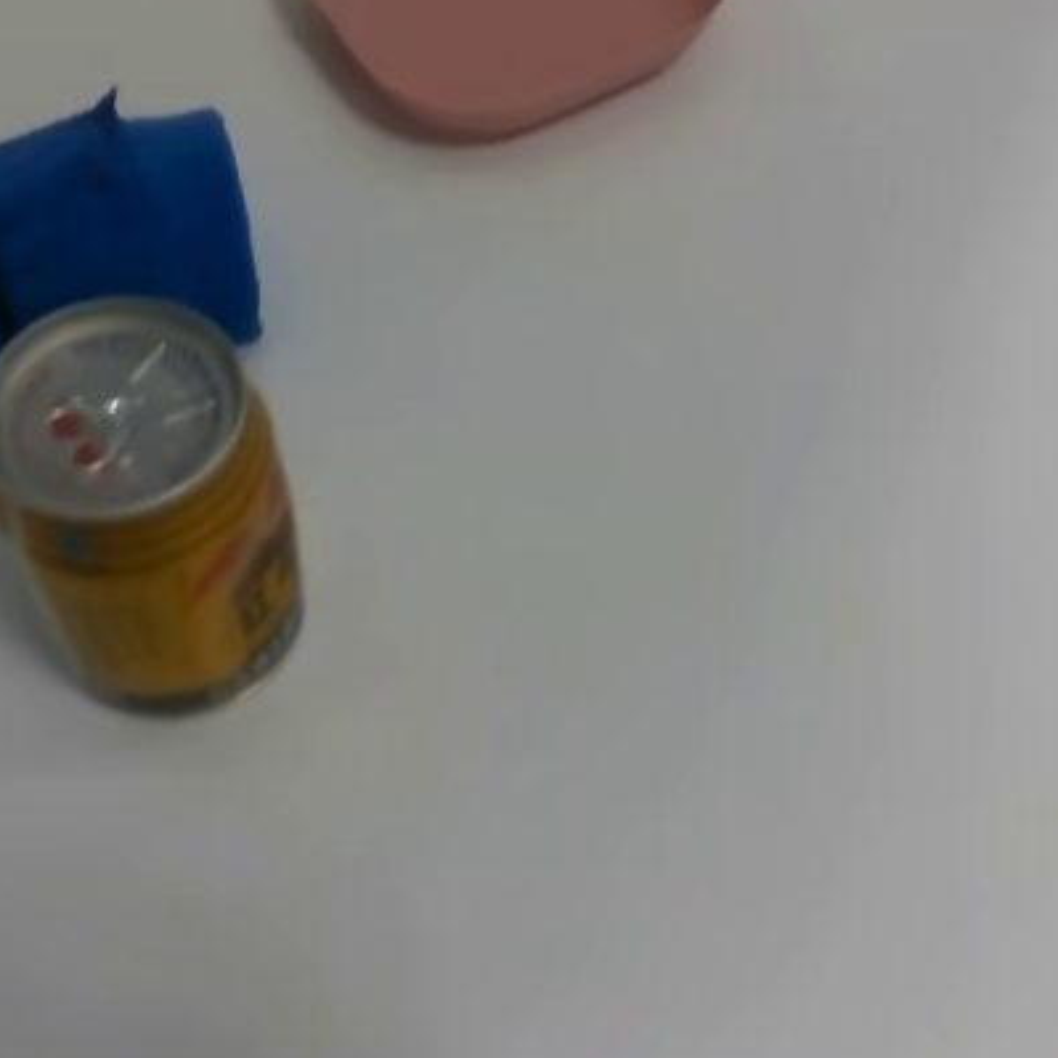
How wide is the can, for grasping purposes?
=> 63 millimetres.
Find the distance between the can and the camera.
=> 344 millimetres.
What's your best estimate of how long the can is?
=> 105 millimetres.
